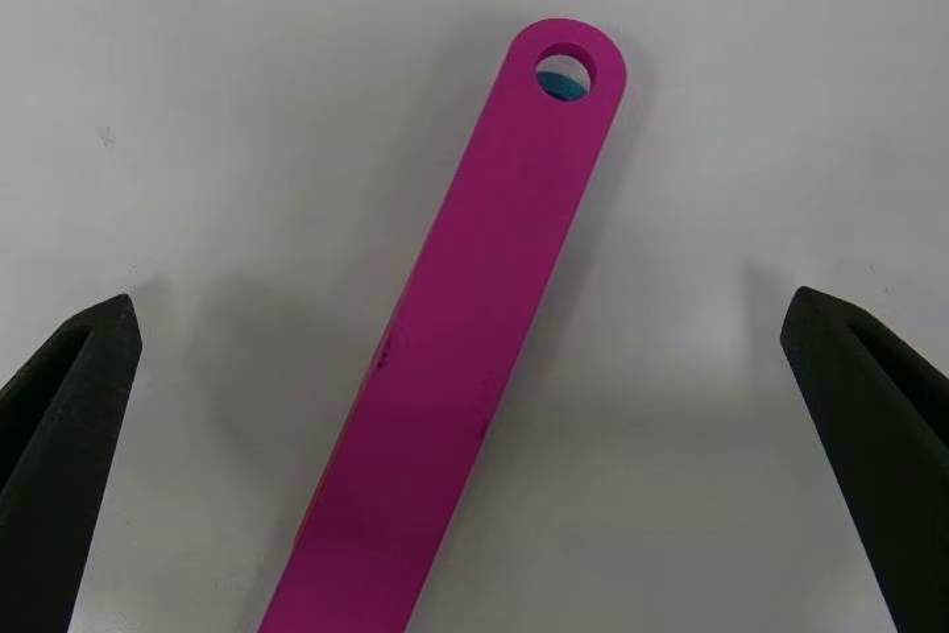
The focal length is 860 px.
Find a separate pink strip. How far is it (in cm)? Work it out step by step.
Location: (425, 416)
Opposite edges: (357, 395), (481, 447)
Size in pixels = sqrt((481 - 357)^2 + (447 - 395)^2) = 134 px
Real size ≈ 2.0 cm
Distance = focal length * real size / size in pixels = 860 * 2.0 / 134 = 12.8 cm
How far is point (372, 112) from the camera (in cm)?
15.3
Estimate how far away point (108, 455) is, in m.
0.116
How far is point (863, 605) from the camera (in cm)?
14.4
